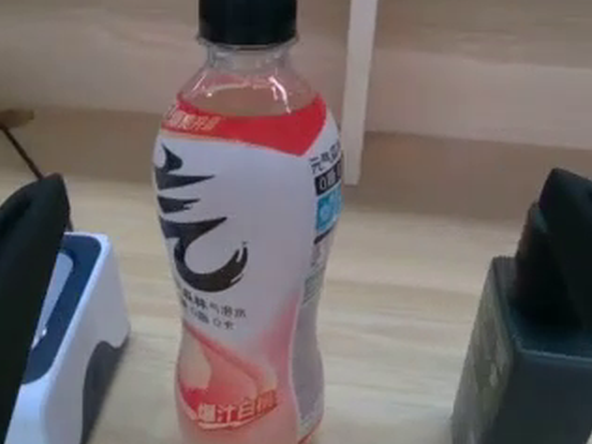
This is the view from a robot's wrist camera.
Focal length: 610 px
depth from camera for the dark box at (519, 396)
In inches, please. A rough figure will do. 9 inches
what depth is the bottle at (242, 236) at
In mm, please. 193 millimeters
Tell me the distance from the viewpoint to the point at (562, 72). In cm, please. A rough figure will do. 52 centimeters
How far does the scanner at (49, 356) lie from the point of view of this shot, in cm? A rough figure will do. 26 centimeters
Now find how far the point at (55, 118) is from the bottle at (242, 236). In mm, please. 469 millimeters
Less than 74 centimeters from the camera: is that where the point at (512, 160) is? Yes
